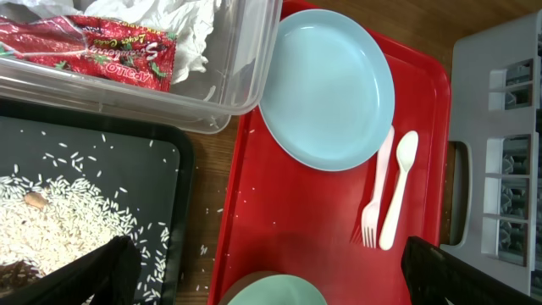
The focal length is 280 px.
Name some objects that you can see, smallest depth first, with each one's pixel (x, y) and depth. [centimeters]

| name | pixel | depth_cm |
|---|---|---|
| red snack wrapper | [120, 52] | 22.0 |
| black tray | [155, 163] | 25.9 |
| clear plastic container | [239, 49] | 26.7 |
| red tray | [282, 214] | 30.3 |
| light blue plate | [328, 100] | 32.9 |
| white plastic fork | [370, 214] | 33.9 |
| gray plastic crate | [495, 223] | 34.5 |
| white plastic spoon | [406, 147] | 36.1 |

